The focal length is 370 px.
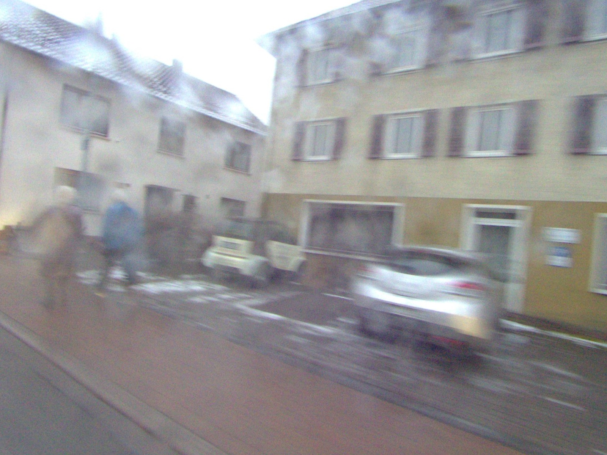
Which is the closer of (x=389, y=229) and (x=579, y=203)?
(x=579, y=203)

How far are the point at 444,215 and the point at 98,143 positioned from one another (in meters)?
12.2

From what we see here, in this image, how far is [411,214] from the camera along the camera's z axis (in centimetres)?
998

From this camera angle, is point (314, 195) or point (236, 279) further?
point (314, 195)

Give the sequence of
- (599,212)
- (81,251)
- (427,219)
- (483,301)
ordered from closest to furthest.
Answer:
(483,301), (81,251), (599,212), (427,219)

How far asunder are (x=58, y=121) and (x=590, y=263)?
1579cm

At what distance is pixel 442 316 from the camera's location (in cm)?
435

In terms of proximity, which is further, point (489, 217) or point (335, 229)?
point (335, 229)

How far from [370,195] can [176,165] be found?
30.3 ft

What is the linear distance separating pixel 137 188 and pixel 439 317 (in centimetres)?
1360

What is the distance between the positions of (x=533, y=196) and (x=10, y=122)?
15.0 m

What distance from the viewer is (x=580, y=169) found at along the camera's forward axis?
8010mm

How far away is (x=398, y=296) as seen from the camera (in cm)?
466

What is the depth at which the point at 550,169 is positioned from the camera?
831 cm

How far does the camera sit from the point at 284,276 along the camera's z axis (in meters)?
9.68

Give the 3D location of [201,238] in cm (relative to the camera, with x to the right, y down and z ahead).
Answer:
(-275, 29, 1010)

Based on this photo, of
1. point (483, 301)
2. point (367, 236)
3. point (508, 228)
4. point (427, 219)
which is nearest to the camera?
point (483, 301)

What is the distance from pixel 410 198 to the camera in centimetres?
1003

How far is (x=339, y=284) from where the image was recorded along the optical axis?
10.0m

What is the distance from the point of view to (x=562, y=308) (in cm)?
799

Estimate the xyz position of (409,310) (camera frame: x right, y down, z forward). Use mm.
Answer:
(1302, 981, 4546)

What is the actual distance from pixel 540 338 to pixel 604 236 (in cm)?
278

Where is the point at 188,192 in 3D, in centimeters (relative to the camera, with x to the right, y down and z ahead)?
(-503, -146, 1656)
